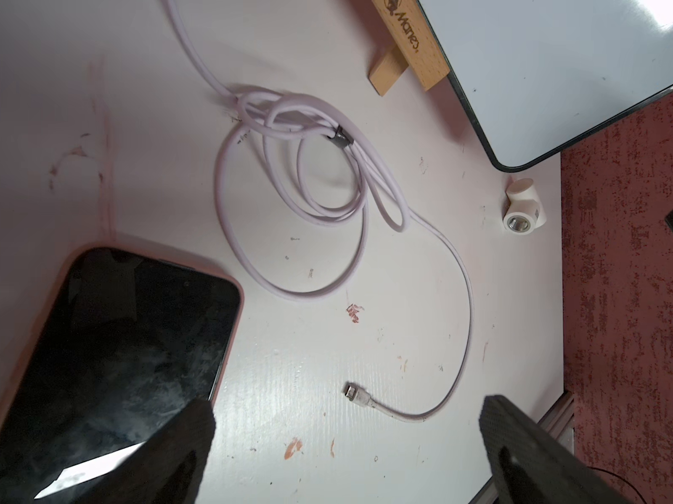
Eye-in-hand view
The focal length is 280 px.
Please estimate how far the phone at pixel (136, 337) lies ahead of the gripper tips along its pointing axis. [millimeters]
=> Around 35 millimetres to go.
Looking at this frame, should the TCP go left to align with the phone at pixel (136, 337)? Reply YES or NO.
=> YES
Which way to the wooden stand at pixel (414, 51) from the tool tip, left or right?
=> Right!
fingertips to the small white fitting at pixel (525, 216) under 310 millimetres? Reply YES or NO.
=> NO
how far do the fingers have to go forward to get to the wooden stand at pixel (414, 51)
[millimeters]
=> About 166 millimetres.
